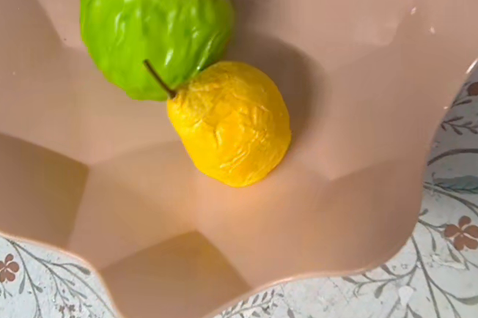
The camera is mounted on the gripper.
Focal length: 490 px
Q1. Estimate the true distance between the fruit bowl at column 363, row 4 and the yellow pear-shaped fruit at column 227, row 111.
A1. approx. 9.0 cm

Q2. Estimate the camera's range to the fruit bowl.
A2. approx. 24.9 cm

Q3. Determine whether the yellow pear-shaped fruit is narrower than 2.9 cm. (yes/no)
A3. no

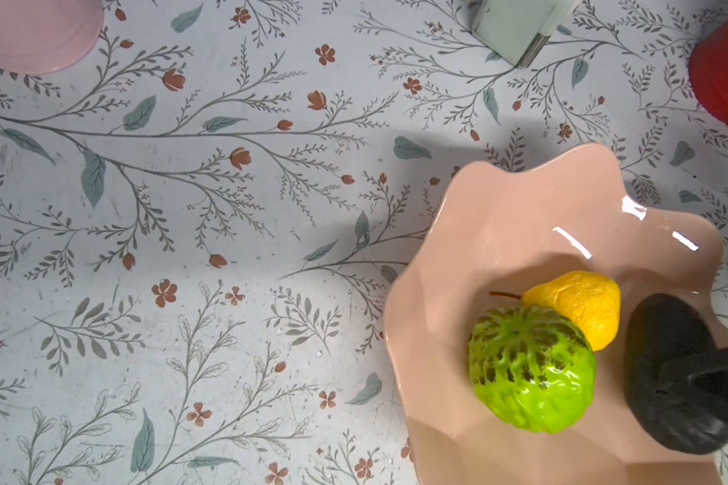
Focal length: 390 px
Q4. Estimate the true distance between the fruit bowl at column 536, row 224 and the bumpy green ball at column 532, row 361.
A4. approx. 11.0 cm

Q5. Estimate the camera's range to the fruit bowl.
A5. approx. 28.4 cm

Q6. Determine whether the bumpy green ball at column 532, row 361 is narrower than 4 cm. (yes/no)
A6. no

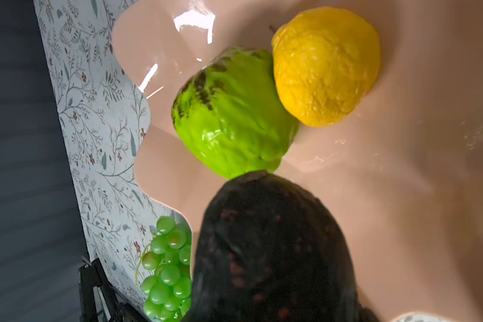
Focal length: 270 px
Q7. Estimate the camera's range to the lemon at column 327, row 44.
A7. approx. 11.6 cm

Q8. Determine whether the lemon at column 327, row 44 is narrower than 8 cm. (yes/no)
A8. yes

